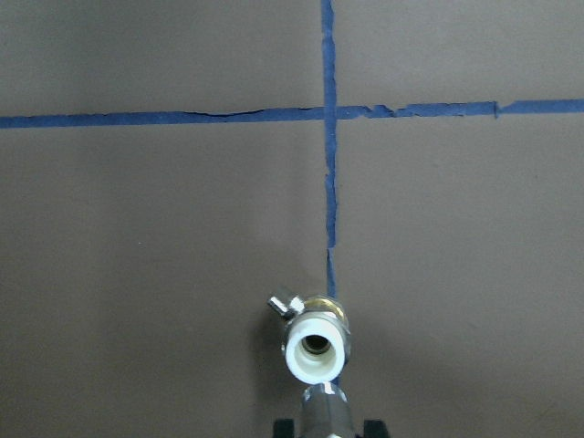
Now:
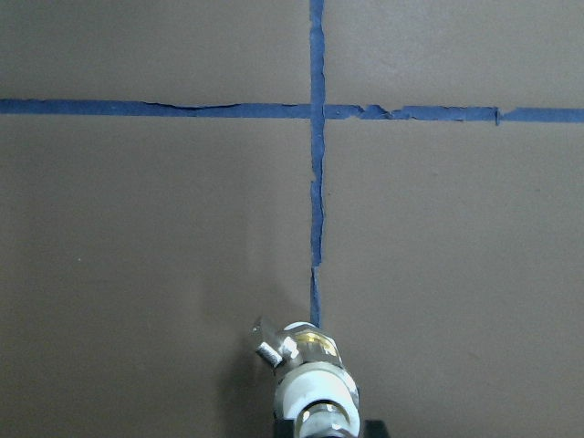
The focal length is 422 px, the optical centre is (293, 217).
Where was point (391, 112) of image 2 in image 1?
[396, 111]
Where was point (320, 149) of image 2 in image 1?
[333, 146]
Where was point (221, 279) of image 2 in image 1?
[251, 258]
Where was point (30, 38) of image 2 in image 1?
[93, 63]
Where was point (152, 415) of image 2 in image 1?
[199, 367]
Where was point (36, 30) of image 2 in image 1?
[97, 56]
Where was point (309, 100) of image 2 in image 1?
[323, 104]
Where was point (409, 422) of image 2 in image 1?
[412, 379]
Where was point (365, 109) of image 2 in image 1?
[372, 109]
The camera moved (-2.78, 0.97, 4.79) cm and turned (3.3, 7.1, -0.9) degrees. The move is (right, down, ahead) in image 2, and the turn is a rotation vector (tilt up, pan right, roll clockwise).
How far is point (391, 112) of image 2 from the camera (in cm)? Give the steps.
Same point in image 1: (396, 111)
Lens distortion: small
Without the rotation = (396, 111) rotated by (-3.3, -7.1, 0.9) degrees = (342, 140)
Parallax in x = 342 - 391 = -49 px
Pixels from centre = 342 - 293 = 49 px
Depth = (focal length * move right - pixels from centre * move ahead) / parallax = (422 * (-2.78) - 49 * 4.79) / (-49) = (-1173.16 - 234.71) / (-49) = -1407.87 / (-49) = 28.7 cm
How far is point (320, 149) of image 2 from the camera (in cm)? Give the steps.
Same point in image 1: (333, 146)
Lens distortion: small
Without the rotation = (333, 146) rotated by (-3.3, -7.1, 0.9) degrees = (281, 171)
Parallax in x = 281 - 320 = -39 px
Pixels from centre = 281 - 293 = -12 px
Depth = (focal length * move right - pixels from centre * move ahead) / parallax = (422 * (-2.78) - (-12) * 4.79) / (-39) = (-1173.16 - (-57.48)) / (-39) = -1115.68 / (-39) = 28.6 cm
